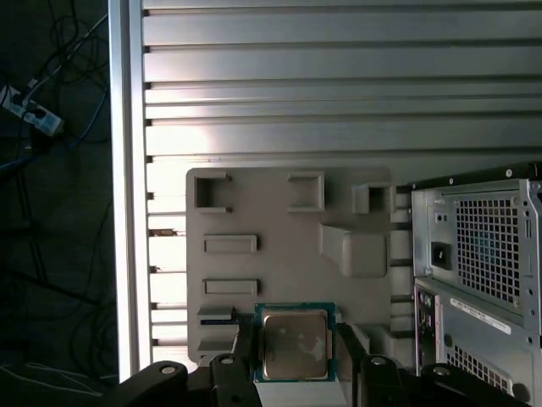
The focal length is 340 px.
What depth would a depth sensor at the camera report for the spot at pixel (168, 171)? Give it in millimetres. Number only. 362
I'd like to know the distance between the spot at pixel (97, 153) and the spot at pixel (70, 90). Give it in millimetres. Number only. 248
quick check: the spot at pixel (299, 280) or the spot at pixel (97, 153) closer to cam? spot at pixel (299, 280)
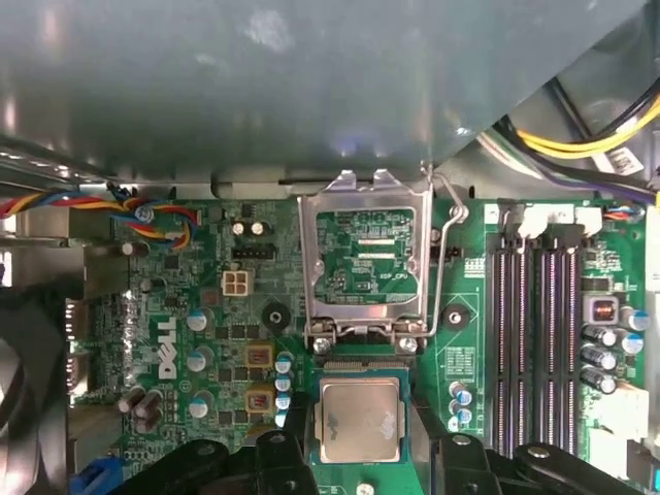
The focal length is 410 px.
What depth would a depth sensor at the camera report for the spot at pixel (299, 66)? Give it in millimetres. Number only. 64
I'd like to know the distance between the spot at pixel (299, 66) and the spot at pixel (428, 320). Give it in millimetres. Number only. 126
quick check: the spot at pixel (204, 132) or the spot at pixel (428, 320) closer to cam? spot at pixel (204, 132)
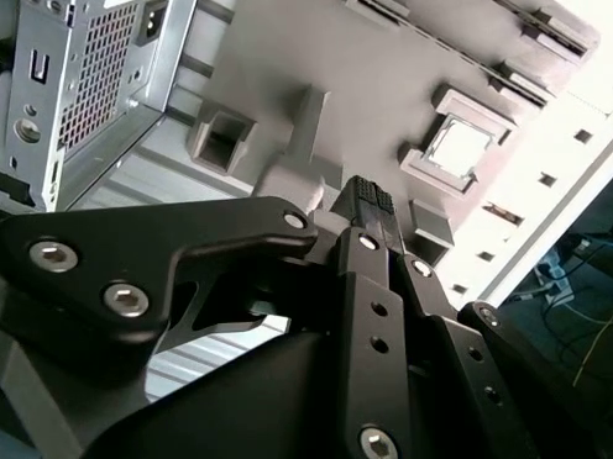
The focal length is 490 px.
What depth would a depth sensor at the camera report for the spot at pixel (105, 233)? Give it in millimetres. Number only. 84
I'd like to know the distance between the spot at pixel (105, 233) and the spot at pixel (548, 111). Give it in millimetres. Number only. 335
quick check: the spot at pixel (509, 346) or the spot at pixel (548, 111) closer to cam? spot at pixel (509, 346)
